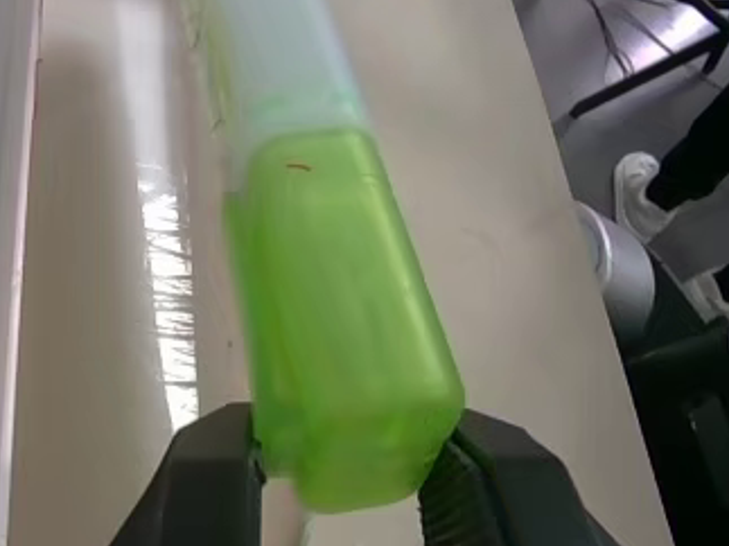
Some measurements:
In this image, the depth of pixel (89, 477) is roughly 11.6 cm.
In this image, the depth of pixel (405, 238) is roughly 9.8 cm.
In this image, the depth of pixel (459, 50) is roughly 23.3 cm.
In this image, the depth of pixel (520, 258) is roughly 19.9 cm.
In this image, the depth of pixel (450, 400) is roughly 8.6 cm.
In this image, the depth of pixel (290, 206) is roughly 9.7 cm.
